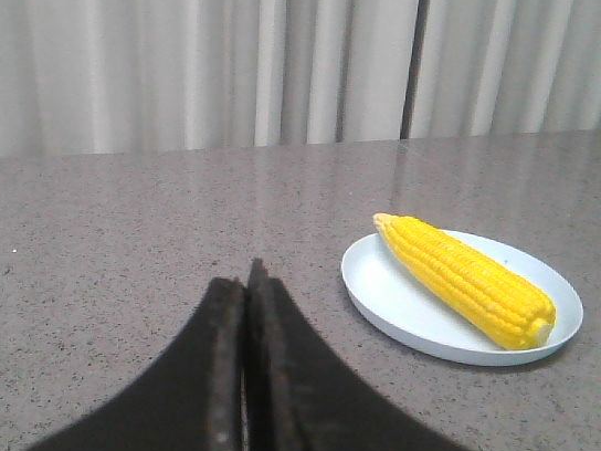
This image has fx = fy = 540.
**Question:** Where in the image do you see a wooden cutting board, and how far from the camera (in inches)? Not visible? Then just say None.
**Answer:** None

**Question:** At which pixel can you see the corn, and how far away, in inches? Not visible? Then just say None.
**Answer:** (463,280), 16.3 inches

**Question:** Find a plate and give the pixel. Not visible? Then just say None.
**Answer:** (386,296)

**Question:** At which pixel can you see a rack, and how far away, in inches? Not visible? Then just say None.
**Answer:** None

